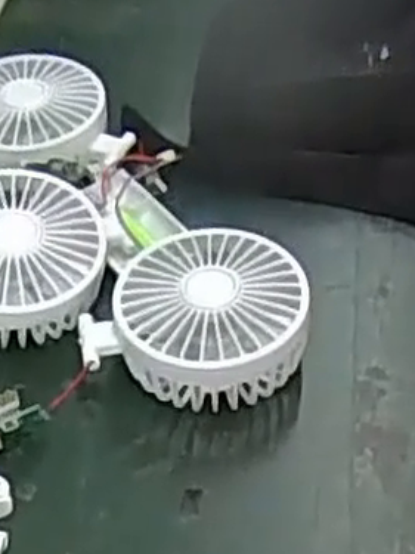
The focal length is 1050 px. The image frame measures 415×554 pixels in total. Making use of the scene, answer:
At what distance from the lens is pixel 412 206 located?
21.85 inches

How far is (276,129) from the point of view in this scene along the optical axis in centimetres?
58.8

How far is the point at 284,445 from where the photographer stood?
0.464 m

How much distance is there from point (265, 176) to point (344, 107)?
0.060m

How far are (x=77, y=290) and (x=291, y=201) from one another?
148mm

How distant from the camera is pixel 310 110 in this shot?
58.8 cm

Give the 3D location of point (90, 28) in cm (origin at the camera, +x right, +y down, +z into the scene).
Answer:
(-7.4, -15.7, 67.0)

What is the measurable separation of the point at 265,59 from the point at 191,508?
0.263m

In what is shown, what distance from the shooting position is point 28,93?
0.578 m

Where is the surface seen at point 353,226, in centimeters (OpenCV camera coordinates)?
(7.8, -2.7, 56.5)

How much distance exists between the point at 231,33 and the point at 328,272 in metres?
0.155

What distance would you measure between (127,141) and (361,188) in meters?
0.130

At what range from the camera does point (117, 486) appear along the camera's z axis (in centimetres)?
45.6

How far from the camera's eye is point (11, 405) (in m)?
0.455

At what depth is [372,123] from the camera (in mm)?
596

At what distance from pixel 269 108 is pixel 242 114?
15 mm

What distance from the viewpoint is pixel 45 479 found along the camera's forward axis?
46.0 cm

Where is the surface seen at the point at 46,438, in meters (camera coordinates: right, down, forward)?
(-0.074, 0.074, 0.477)
